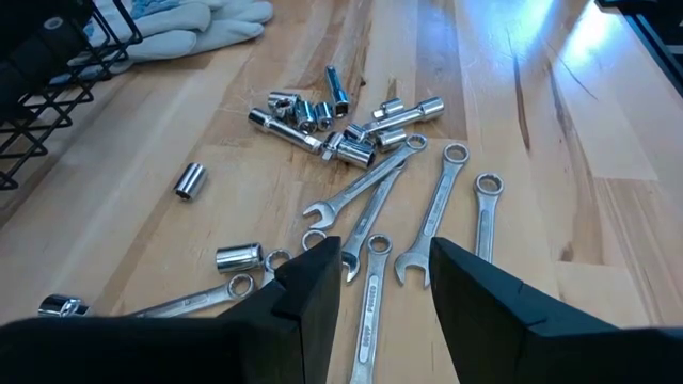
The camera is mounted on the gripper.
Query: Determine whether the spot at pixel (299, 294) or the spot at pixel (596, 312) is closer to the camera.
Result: The spot at pixel (299, 294).
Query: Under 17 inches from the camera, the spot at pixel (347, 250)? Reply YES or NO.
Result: YES.
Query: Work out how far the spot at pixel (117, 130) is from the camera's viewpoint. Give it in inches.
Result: Approximately 12.3 inches.
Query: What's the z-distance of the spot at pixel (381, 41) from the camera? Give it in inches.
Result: Approximately 15.1 inches.
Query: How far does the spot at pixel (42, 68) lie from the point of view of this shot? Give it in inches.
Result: Approximately 10.0 inches.
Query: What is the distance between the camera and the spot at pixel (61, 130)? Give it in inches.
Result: Approximately 12.5 inches.
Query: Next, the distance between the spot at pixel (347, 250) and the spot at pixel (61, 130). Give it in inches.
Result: Approximately 11.7 inches.
